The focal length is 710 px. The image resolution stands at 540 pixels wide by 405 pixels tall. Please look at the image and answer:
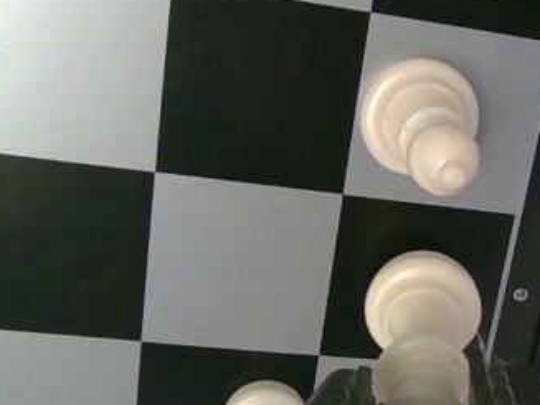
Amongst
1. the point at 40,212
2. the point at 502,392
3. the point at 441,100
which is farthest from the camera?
the point at 40,212

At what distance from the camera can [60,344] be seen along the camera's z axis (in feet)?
0.448

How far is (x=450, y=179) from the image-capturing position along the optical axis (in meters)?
0.089

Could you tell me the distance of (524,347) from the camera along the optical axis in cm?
13.3

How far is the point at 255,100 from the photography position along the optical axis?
0.120 metres

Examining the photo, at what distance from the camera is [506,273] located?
12.8 centimetres

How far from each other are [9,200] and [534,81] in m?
0.090

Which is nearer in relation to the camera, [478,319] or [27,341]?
[478,319]

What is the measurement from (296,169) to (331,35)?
24 mm

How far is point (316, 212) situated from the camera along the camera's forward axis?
126 mm

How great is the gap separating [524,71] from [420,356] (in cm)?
5.2

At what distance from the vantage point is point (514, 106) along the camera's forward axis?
0.118 metres

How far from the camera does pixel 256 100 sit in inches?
4.73

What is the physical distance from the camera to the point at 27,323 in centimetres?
13.6

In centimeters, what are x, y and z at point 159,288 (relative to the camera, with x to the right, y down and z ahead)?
(-1.8, 1.5, 13.2)

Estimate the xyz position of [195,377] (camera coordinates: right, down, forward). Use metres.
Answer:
(-0.013, 0.032, 0.138)

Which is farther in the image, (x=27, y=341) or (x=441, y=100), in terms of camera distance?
(x=27, y=341)

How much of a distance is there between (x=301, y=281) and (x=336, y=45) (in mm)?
43

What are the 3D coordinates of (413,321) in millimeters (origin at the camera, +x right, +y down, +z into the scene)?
(23, 19, 111)

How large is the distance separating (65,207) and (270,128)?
0.037m

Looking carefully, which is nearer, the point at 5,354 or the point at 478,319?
the point at 478,319

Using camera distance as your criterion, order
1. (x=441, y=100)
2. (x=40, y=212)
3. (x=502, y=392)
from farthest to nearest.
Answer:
(x=40, y=212) → (x=441, y=100) → (x=502, y=392)

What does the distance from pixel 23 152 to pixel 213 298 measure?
1.55 inches
